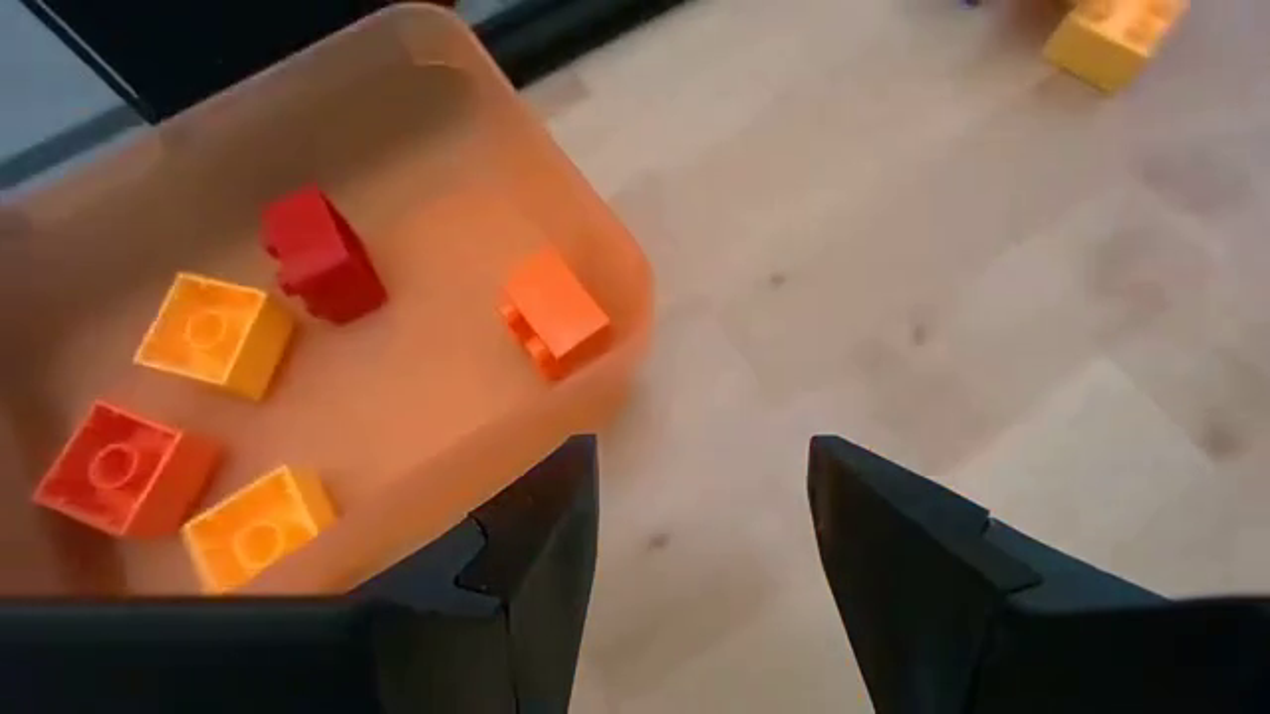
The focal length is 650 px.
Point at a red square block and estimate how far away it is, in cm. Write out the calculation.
Location: (126, 478)
Endpoints: (104, 529), (149, 421)
Size in pixels = sqrt((149 - 104)**2 + (529 - 421)**2) = 117 px
True size ~ 3.3 cm
Depth = focal length * true size / size in pixels = 650 * 3.3 / 117 = 18.3 cm
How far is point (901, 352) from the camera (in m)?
0.216
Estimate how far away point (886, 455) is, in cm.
20.5
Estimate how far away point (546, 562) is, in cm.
7.4
